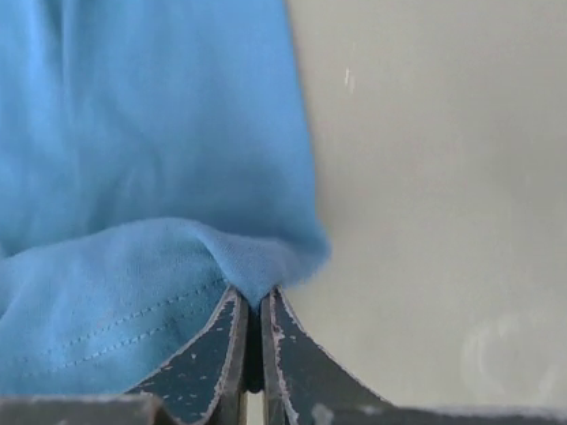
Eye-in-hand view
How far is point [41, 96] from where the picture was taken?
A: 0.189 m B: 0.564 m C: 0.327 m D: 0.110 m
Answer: C
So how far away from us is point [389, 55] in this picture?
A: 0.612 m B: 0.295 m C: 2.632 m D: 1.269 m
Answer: B
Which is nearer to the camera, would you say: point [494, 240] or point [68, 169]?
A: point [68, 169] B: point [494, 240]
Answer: B
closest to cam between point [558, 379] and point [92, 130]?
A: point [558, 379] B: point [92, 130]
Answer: A
